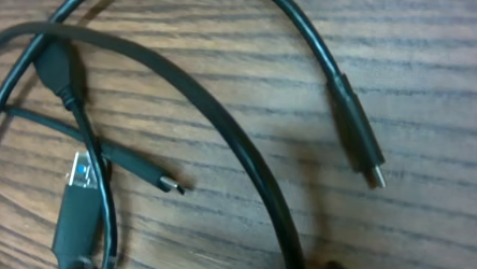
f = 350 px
width across the small black plug located at (59, 65) - 1.7 cm
